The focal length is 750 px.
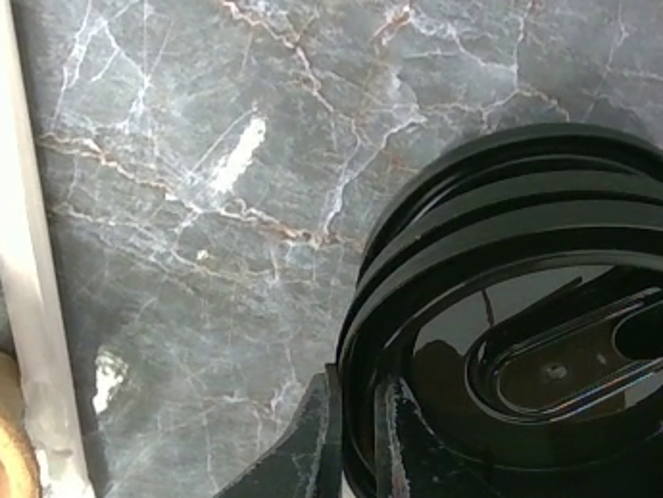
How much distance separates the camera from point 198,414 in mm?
229

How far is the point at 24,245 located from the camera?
190 mm

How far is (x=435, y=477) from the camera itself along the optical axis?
0.092 metres

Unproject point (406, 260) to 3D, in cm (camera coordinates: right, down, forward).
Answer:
(1.4, 0.2, 13.8)

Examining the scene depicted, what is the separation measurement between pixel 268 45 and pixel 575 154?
7.3cm

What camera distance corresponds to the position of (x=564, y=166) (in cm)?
15.1

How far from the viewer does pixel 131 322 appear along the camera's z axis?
21.4 cm

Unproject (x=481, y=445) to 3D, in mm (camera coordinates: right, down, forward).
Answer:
(33, 43, 162)

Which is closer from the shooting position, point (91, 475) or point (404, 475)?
point (404, 475)

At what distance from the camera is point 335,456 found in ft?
0.340

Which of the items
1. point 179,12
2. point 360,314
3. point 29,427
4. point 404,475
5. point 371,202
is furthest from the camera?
point 29,427

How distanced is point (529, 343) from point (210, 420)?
116mm

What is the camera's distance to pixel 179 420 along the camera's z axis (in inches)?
9.10

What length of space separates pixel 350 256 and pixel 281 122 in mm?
41

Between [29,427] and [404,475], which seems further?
[29,427]

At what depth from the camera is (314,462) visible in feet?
0.320

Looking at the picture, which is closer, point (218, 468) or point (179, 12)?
point (179, 12)

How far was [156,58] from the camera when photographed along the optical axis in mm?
177

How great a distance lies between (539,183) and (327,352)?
0.099 metres

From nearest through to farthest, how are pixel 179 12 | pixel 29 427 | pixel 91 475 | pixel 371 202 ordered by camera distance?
pixel 179 12, pixel 371 202, pixel 29 427, pixel 91 475

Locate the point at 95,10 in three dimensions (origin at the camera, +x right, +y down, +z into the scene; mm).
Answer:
(-52, -53, 173)

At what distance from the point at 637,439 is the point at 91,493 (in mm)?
171

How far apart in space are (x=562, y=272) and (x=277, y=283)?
86mm
